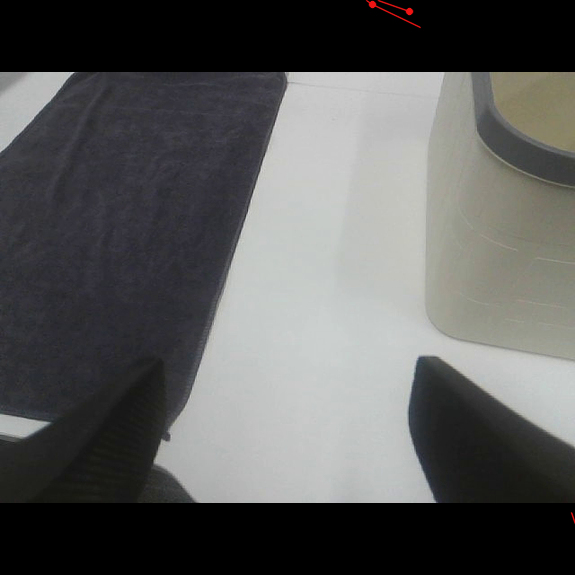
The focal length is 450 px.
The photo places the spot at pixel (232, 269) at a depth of 44.0 centimeters.
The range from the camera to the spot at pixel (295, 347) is 38.9 centimeters.
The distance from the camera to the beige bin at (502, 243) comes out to 30.1 centimeters.
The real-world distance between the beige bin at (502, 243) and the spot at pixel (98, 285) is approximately 34.4 centimeters.
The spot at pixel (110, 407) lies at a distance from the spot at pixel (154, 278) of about 35.4 centimeters.
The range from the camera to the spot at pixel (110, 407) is 8.8 centimeters.
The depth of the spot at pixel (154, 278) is 43.0 centimeters.
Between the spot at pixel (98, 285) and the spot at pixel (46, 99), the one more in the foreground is the spot at pixel (98, 285).
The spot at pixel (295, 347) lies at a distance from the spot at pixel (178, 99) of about 41.3 centimeters.
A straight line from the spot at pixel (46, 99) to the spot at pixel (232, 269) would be 39.6 centimeters long.
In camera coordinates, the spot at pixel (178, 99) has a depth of 62.2 centimeters.
